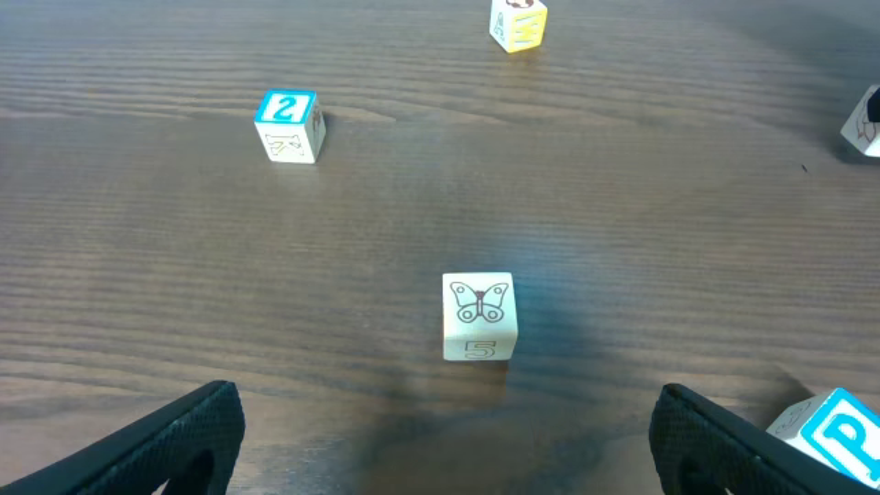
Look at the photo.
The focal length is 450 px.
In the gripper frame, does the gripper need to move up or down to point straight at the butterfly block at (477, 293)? down
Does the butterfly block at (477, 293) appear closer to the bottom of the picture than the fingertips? no
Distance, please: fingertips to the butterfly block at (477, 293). approximately 3.7 inches
